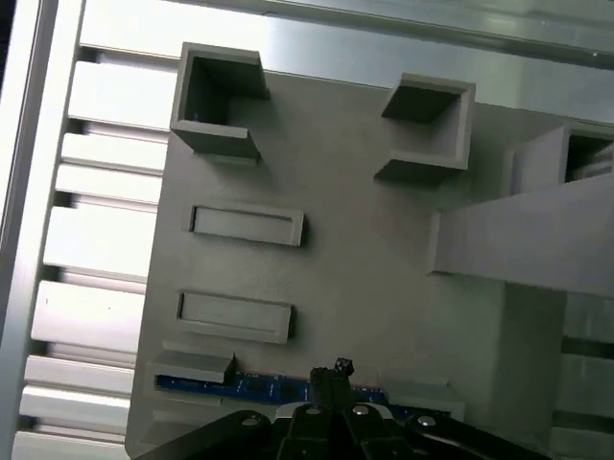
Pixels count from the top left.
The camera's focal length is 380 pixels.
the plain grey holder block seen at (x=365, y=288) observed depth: 19.4cm
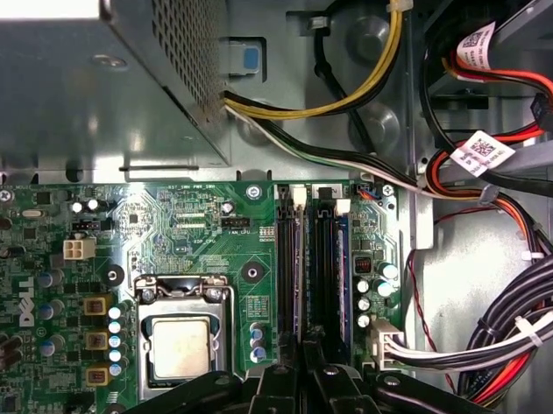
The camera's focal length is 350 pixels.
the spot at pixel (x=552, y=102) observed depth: 11.9cm
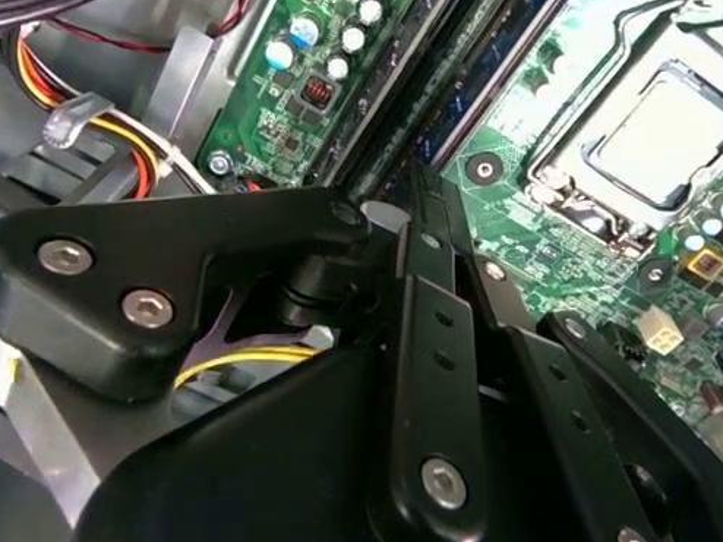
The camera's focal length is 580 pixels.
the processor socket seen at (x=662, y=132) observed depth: 16.8cm
